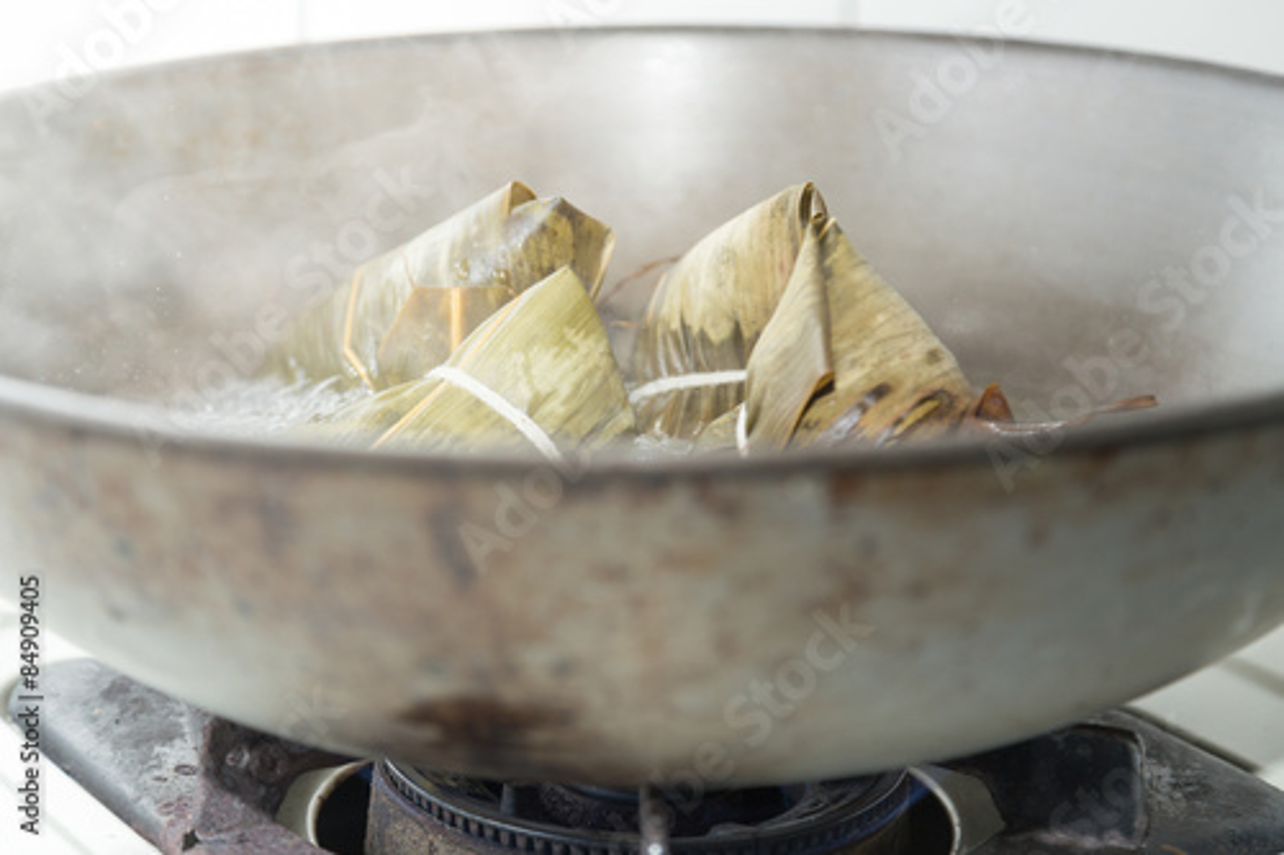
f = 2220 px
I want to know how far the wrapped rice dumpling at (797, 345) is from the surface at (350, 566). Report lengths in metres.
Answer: ~0.179m
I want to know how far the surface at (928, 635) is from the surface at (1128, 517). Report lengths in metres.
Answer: ~0.038m
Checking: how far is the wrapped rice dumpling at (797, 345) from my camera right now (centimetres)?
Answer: ~51.5cm
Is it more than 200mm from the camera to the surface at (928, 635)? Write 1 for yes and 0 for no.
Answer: 1
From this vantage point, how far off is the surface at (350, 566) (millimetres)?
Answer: ~363mm
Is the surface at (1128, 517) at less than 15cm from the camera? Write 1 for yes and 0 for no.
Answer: 0
